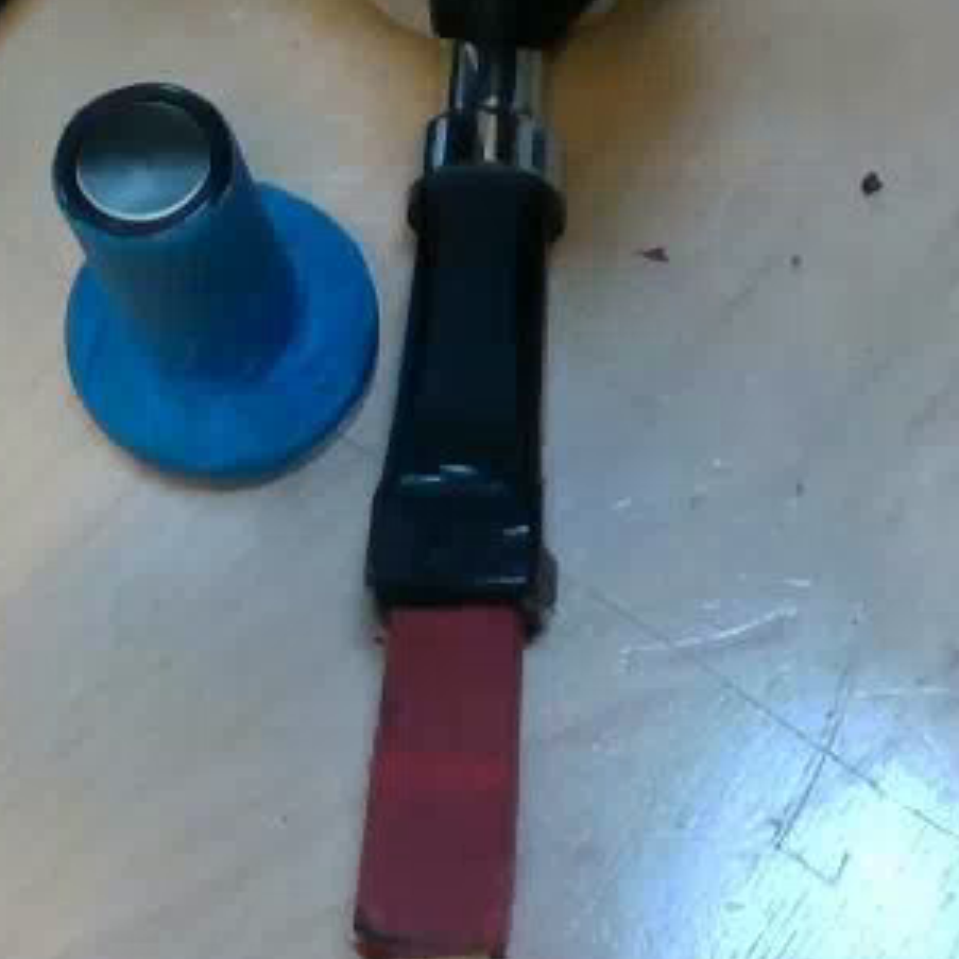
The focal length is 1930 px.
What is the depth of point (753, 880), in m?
0.287
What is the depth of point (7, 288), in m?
0.328
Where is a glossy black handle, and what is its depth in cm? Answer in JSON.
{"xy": [457, 536], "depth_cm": 28.1}
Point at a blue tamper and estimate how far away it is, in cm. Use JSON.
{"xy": [221, 297], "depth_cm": 27.6}
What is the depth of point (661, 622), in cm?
30.2
